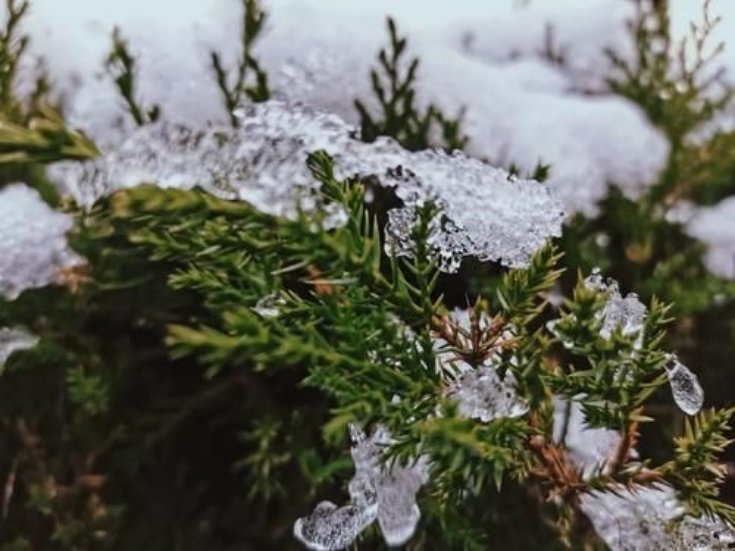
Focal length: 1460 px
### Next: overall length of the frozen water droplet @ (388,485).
1.2 inches

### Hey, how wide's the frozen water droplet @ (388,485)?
0.8 inches

